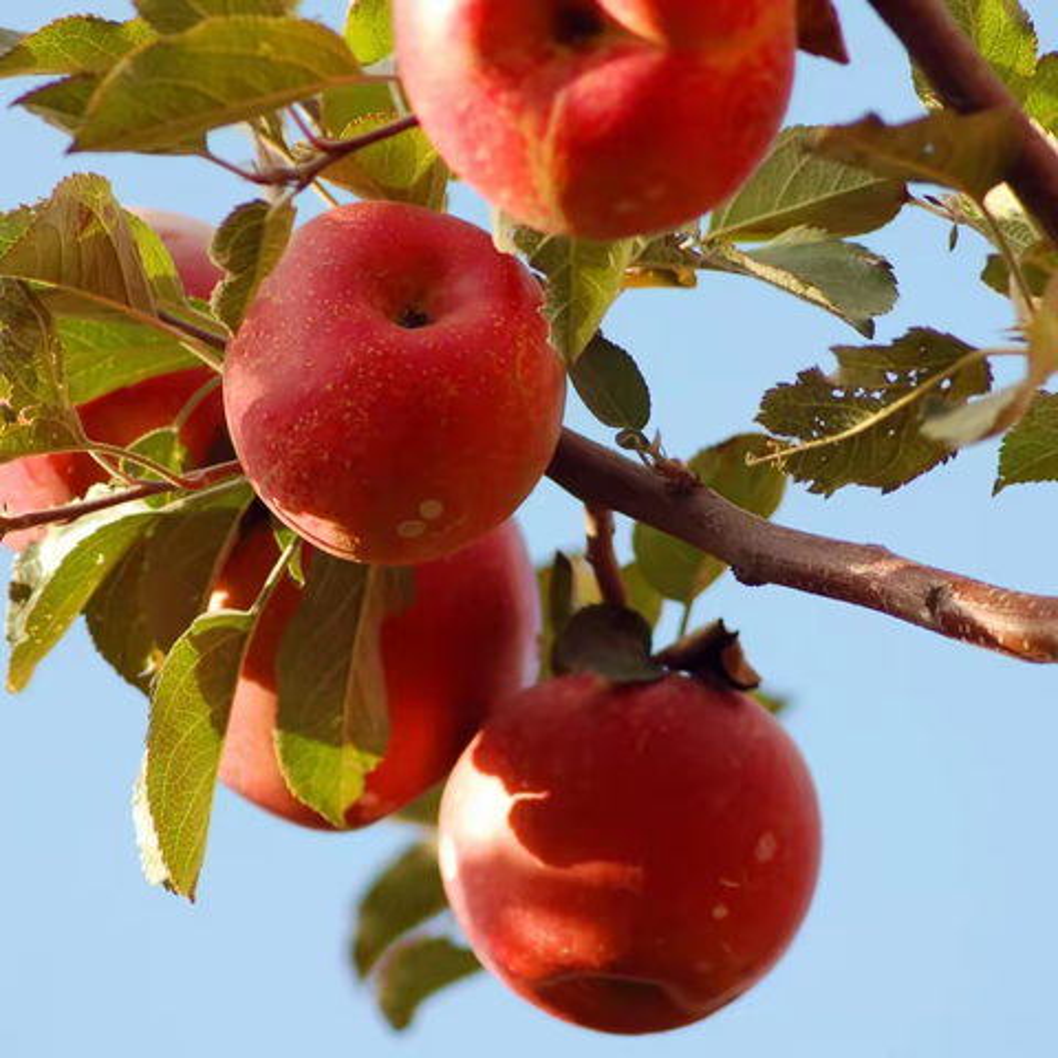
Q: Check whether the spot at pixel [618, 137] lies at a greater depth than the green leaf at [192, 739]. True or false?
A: False
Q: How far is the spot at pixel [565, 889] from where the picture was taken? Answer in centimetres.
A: Close to 59.0 centimeters.
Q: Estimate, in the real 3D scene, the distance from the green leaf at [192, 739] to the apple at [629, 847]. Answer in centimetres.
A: Close to 9.7 centimeters.
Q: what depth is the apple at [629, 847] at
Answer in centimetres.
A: Maybe 58.5 centimeters.
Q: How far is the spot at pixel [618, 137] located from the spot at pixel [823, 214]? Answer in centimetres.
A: 13.1 centimeters or so.
